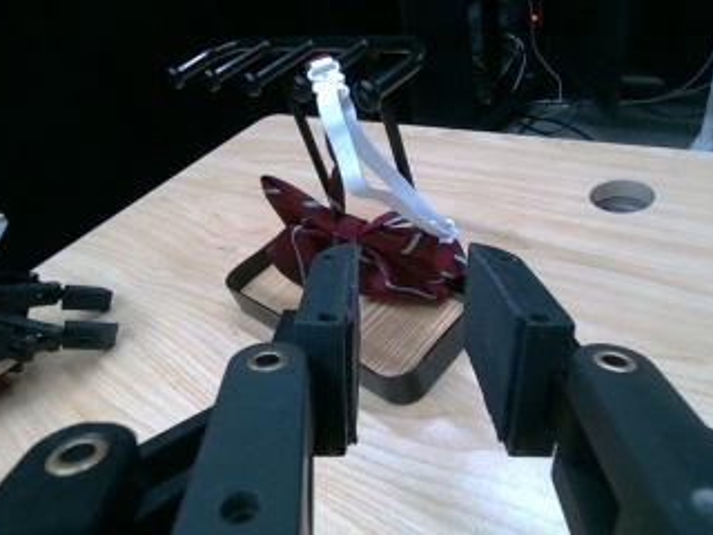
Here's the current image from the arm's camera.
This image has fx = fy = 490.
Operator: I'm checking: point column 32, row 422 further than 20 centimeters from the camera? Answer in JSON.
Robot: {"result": true}
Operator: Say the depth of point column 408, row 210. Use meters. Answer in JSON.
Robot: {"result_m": 0.249}
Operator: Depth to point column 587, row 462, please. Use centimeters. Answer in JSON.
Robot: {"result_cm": 6.8}
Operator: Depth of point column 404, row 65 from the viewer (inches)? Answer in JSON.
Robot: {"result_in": 8.4}
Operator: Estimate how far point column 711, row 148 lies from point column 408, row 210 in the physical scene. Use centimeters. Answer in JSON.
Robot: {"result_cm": 157.6}
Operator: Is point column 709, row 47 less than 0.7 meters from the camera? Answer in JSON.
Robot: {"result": false}
